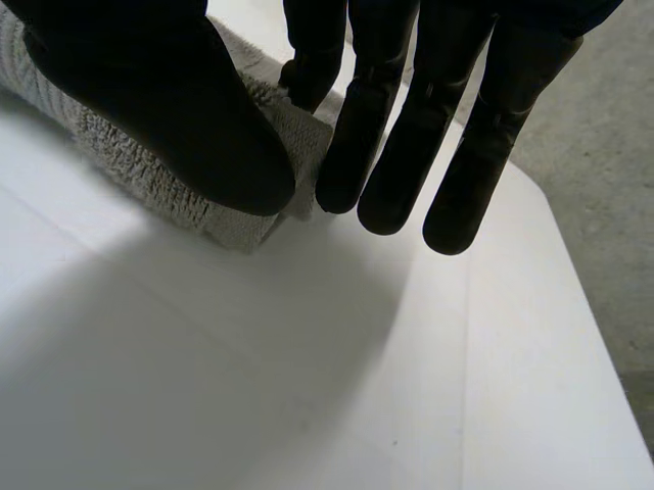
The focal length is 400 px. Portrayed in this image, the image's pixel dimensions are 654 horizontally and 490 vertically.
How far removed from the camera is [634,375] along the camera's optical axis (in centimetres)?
66.6

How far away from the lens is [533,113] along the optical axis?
54.4 cm

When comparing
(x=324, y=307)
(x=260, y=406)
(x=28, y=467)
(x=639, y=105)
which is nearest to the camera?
(x=28, y=467)

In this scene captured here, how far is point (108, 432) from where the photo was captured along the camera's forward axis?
9.0 centimetres

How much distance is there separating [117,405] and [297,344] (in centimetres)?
5.7

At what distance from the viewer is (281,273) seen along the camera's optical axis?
152 millimetres

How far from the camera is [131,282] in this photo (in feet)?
0.376

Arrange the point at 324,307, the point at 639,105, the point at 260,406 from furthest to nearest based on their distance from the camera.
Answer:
the point at 639,105 → the point at 324,307 → the point at 260,406

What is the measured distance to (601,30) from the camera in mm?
481

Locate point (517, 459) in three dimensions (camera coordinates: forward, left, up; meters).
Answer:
(0.156, -0.076, -0.085)

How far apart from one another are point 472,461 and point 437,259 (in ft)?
0.368

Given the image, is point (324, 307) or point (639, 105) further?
point (639, 105)

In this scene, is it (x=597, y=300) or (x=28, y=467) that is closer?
(x=28, y=467)

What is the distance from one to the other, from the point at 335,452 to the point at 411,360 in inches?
2.17

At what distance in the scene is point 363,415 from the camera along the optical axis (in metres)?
0.129

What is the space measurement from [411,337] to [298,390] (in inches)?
2.53

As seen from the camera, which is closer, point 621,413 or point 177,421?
point 177,421

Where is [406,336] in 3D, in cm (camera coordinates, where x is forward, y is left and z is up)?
(16.8, -3.4, -3.9)

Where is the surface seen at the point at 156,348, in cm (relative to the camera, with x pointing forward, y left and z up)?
(10.7, 4.5, -2.9)

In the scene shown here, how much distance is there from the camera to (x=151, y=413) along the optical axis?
9.7 cm

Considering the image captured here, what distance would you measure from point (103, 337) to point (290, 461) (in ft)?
0.193

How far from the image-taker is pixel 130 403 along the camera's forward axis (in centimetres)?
9.6

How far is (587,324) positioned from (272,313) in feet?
0.898
